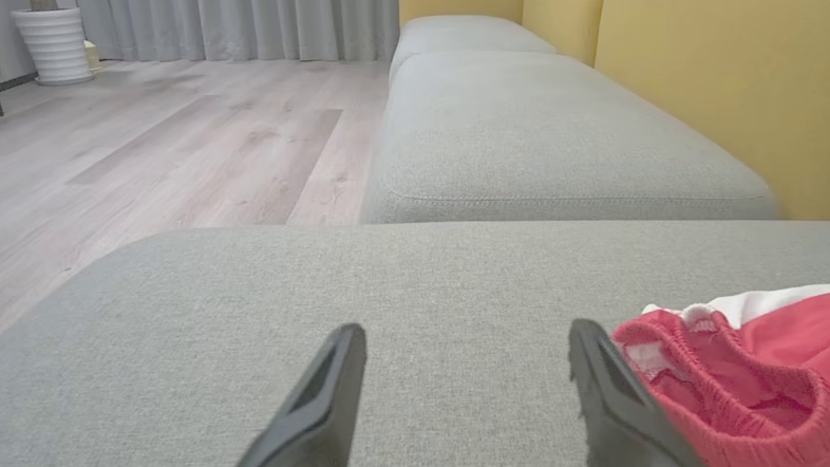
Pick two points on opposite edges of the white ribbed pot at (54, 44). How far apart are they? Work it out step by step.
Actual size ≈ 28.3 cm
Edges: (28, 50), (83, 39)
Size in pixels = √((83 - 28)² + (50 - 39)²) = 56 px
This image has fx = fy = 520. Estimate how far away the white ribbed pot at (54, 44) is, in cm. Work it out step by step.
Depth = focal length × actual size / size in pixels = 520 × 28.3 / 56 = 262.8 cm
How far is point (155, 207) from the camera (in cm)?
139.1
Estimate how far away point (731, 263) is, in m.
0.399
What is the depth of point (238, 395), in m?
0.276
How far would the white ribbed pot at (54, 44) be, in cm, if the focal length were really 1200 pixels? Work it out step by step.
Depth = focal length × actual size / size in pixels = 1200 × 28.3 / 56 = 606.4 cm
